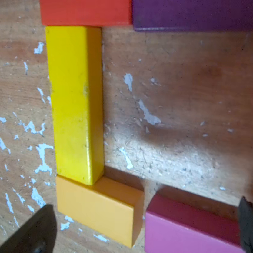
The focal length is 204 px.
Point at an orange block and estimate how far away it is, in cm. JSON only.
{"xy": [97, 206], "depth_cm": 12.9}
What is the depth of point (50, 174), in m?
0.165
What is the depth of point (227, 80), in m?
0.097
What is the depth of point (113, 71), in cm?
12.1
